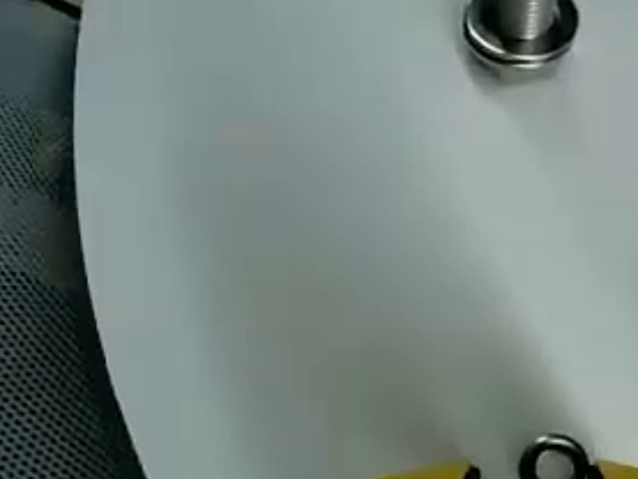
Out of point (190,19) and point (215,132), which is closer in?
Answer: Point (215,132).
Is point (125,127) more in the foreground than point (494,302)?
Answer: No.
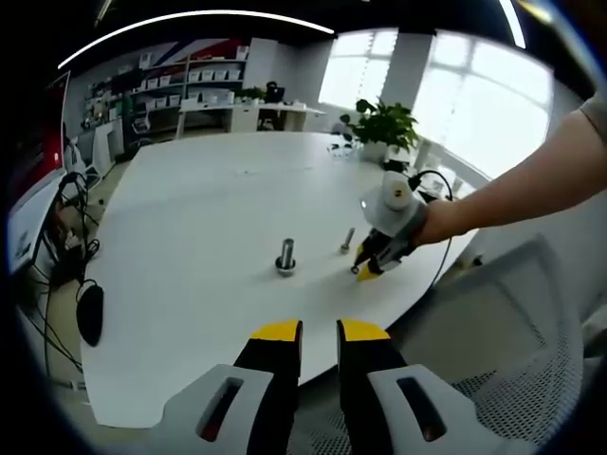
Out of point (404,260) and point (395,286), which is closer in?
Answer: Point (395,286).
Is point (314,118) more in the foreground than point (265,222)?
Answer: No.
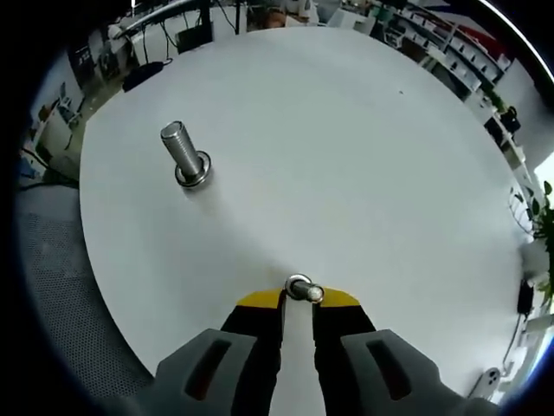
Out of point (232,153) and point (409,73), which is closer in?
Answer: Point (232,153).
Is point (428,149) more in the foreground than point (271,271)?
Answer: No.
